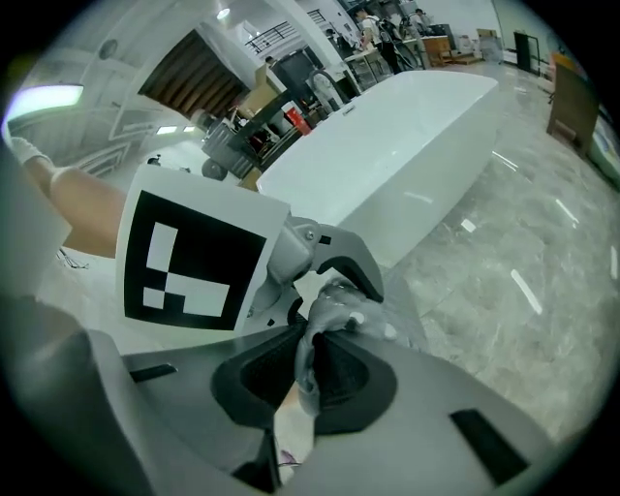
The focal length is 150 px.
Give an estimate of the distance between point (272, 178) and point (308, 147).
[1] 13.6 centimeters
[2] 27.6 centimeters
2
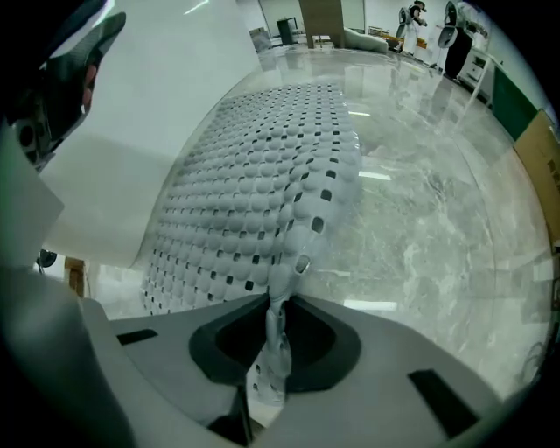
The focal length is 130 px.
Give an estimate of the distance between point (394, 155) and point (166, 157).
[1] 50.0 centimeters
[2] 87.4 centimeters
1
